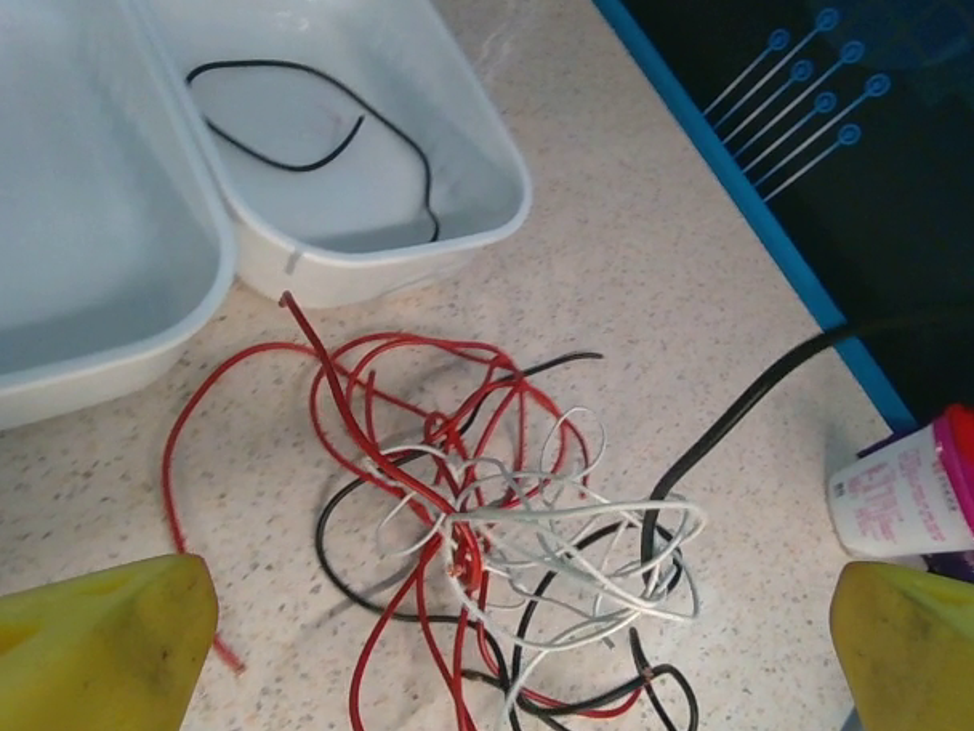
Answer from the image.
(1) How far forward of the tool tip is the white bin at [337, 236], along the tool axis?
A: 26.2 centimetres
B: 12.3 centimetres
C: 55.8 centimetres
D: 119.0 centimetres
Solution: A: 26.2 centimetres
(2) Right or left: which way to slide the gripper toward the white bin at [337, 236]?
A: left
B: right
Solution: A: left
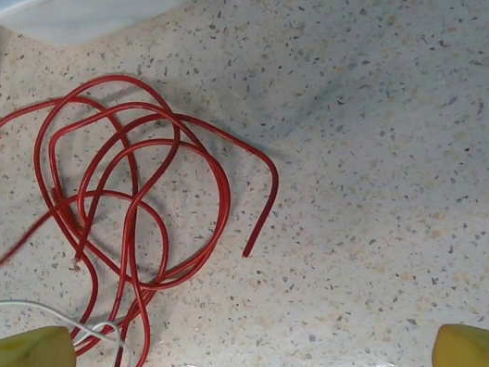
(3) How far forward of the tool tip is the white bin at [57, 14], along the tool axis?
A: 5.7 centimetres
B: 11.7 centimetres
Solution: B: 11.7 centimetres
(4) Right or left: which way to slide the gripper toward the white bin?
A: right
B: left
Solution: B: left
